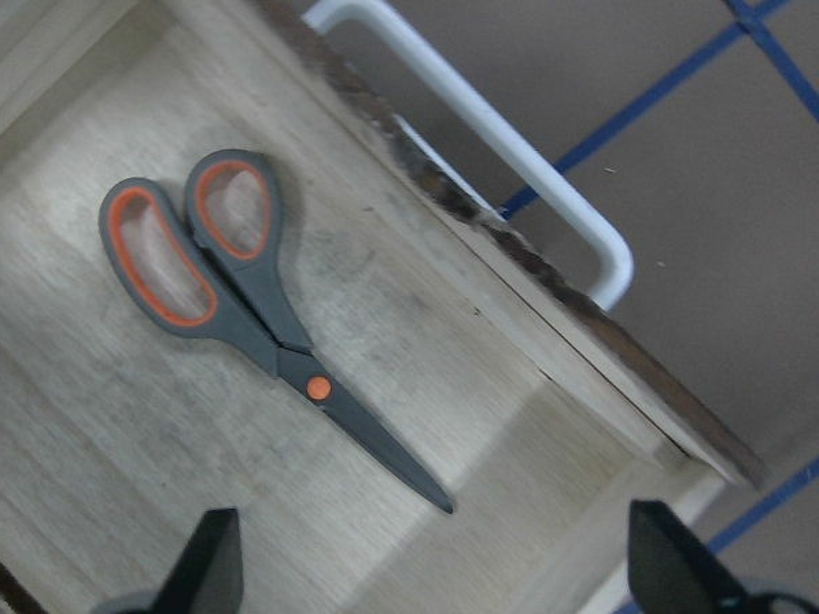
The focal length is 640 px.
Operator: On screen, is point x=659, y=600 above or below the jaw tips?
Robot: below
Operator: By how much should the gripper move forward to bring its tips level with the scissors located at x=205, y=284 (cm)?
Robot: 11.2 centimetres
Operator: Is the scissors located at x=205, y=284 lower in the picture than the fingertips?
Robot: no
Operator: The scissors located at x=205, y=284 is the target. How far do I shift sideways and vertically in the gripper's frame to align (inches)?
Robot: 3.4 inches left, 1.9 inches up
